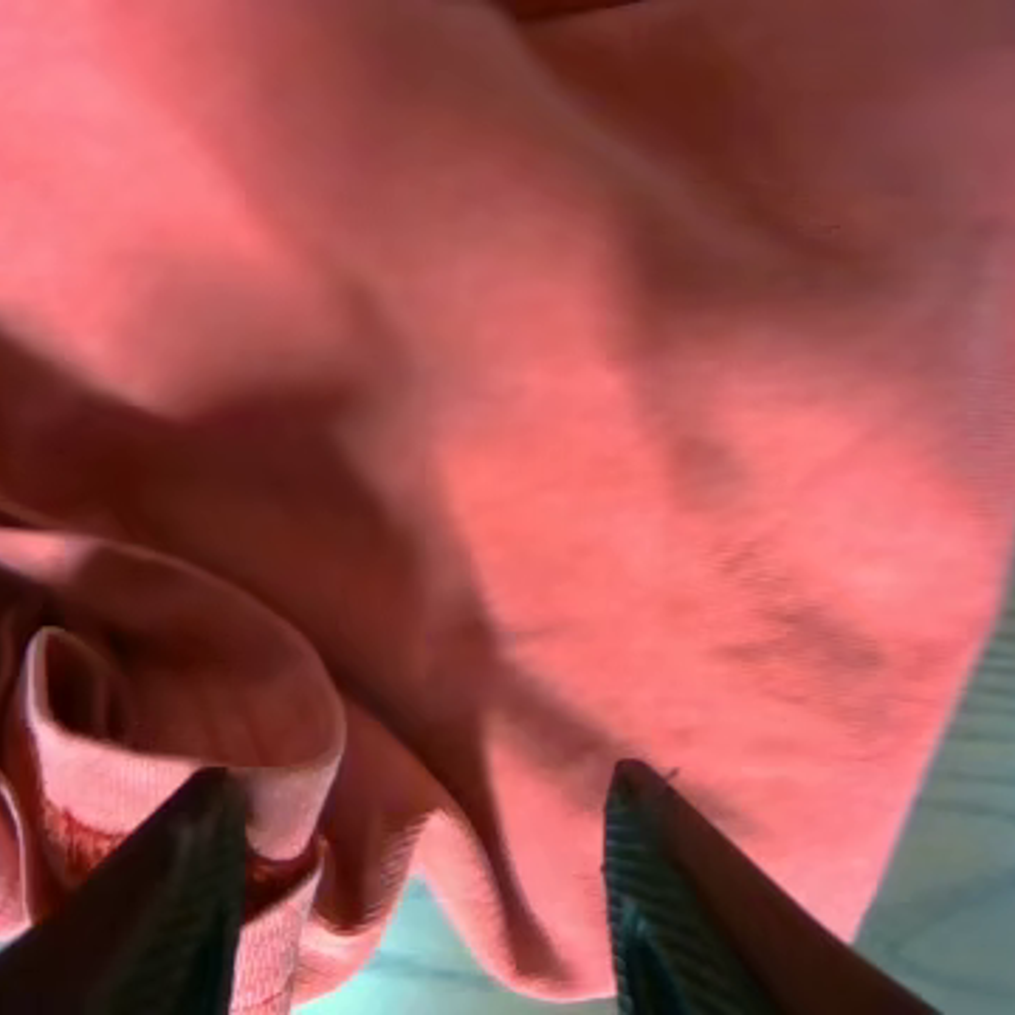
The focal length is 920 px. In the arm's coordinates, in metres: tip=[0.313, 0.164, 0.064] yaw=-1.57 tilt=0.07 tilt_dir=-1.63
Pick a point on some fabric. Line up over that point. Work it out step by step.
Fabric: at (342, 396)
Where the gripper would land: (389, 546)
Gap right in the picture ≈ -0.007 m
Gap up in the picture ≈ 0.026 m
Picture right, in the arm's axes = (cos(yaw), sin(yaw)) = (cos(-1.57), sin(-1.57)) = (0.001, -1.000)
Picture up, in the arm's axes = (-sin(yaw), cos(yaw)) = (1.000, 0.001)
Move = gap right × picture right + gap up × picture up = -0.007 × (0.001, -1.000) + 0.026 × (1.000, 0.001) = (0.026, 0.007) m
Target = tip + move = (0.313, 0.164) + (0.026, 0.007) = (0.339, 0.171) m
Distance to move = √(0.026² + 0.007²) = 0.027 m
Already lined up (within 0.02 m)? 0.027 ≥ 0.02, so no
